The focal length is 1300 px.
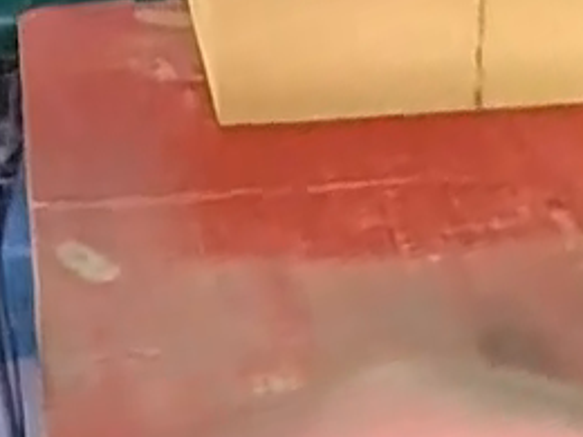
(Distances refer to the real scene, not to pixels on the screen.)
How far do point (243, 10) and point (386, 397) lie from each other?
517mm

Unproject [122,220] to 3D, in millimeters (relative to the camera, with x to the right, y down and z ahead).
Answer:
(-95, 1, 728)

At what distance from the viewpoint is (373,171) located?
758mm

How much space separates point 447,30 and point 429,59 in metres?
0.021

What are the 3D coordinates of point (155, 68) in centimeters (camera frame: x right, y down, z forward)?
(-8.9, -9.9, 85.3)

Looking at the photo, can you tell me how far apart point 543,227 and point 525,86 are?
137 millimetres

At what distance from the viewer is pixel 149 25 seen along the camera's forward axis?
34.89 inches

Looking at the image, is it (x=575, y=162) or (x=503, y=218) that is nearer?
(x=503, y=218)

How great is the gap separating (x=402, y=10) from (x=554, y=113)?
5.46 inches

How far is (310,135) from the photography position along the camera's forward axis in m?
0.780

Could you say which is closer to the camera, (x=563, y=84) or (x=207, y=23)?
(x=207, y=23)

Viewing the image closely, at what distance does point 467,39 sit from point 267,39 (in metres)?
0.125

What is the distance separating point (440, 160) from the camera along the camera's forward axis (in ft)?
2.588

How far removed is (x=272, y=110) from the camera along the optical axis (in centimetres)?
78.7

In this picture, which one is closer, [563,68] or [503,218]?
[503,218]

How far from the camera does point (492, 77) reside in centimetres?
80.4

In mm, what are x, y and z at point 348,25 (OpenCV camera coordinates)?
(33, -110, 744)

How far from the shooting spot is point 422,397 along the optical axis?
217 millimetres

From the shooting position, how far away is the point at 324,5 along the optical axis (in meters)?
0.728

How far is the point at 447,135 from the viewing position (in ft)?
2.641

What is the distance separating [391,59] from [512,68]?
3.23 inches
